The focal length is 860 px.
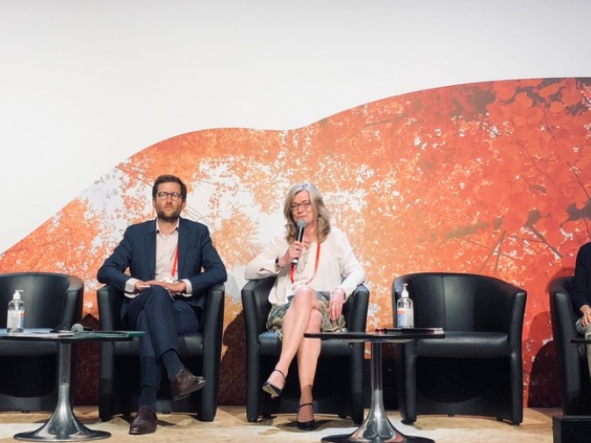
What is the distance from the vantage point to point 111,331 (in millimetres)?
4170

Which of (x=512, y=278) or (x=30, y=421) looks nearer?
(x=30, y=421)

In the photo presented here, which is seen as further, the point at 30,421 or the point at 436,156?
the point at 436,156

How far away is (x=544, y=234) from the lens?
519 cm

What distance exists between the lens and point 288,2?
532cm

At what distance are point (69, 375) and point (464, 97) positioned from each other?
285cm

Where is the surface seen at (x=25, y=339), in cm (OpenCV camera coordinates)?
(-115, 50, 365)

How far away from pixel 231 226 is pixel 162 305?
42.3 inches

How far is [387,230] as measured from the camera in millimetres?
5189

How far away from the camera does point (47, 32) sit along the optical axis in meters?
5.24

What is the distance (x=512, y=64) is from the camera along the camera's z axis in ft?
17.3

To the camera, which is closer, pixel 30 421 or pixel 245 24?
pixel 30 421

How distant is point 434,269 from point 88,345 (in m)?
2.10

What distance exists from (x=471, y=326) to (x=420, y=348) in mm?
584

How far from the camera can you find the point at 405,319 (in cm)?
382

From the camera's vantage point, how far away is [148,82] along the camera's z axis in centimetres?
522

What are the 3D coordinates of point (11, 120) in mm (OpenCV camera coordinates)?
(-1713, -610, 5182)

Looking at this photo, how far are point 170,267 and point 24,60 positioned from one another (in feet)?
5.42

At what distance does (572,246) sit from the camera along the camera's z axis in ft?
17.0

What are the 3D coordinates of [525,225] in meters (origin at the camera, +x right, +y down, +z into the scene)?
(1.37, 0.02, 5.20)

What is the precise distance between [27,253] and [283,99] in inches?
70.1
